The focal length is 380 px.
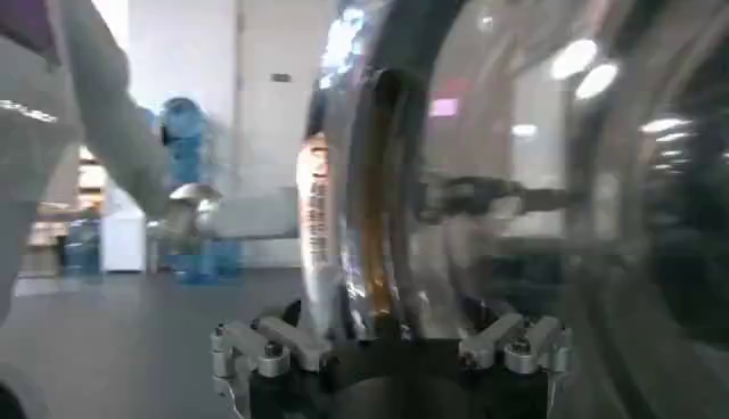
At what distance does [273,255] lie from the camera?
3.02 meters

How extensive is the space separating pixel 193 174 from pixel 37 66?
2536 mm

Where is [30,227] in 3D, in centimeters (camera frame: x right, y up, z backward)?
(-24.0, -0.7, -26.5)

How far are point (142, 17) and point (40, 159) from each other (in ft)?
10.41

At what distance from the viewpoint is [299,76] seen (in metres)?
3.02

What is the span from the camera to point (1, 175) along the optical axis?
0.23 meters

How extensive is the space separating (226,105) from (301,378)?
122.33 inches

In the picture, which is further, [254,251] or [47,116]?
[254,251]

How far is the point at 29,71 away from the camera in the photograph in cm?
23.4

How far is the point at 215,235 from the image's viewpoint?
0.56 meters

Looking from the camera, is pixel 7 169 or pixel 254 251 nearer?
pixel 7 169

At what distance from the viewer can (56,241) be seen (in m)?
2.83

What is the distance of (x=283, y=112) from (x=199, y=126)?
2.236 feet

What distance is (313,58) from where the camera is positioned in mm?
3036

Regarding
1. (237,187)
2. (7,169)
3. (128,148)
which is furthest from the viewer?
(237,187)

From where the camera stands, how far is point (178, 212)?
569 mm

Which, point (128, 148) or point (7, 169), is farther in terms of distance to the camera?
point (128, 148)

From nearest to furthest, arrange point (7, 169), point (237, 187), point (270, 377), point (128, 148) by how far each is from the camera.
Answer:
1. point (270, 377)
2. point (7, 169)
3. point (128, 148)
4. point (237, 187)

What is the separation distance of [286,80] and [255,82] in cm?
23.8

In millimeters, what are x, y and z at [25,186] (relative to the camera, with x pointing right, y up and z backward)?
(-228, 20, -248)

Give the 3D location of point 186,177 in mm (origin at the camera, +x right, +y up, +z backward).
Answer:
(-1242, 271, -2552)

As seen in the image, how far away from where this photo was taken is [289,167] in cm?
301.5

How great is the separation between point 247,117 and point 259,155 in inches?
11.90
